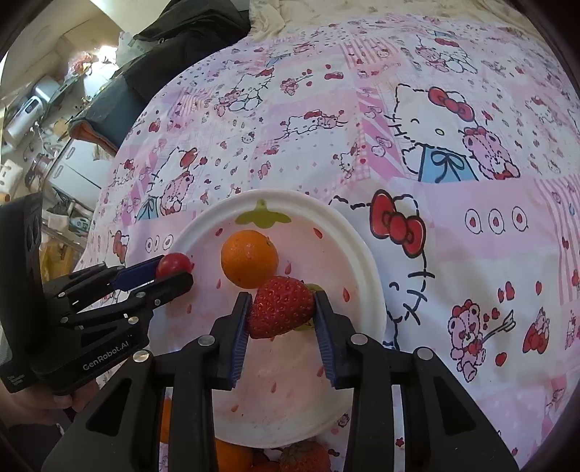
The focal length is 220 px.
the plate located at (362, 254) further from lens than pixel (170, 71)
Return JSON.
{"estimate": false}
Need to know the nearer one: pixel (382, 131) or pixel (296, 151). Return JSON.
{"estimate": "pixel (382, 131)"}
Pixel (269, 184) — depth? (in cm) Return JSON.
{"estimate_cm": 19.3}
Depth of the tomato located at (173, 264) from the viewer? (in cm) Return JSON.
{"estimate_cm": 16.6}
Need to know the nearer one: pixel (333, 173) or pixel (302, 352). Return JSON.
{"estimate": "pixel (302, 352)"}
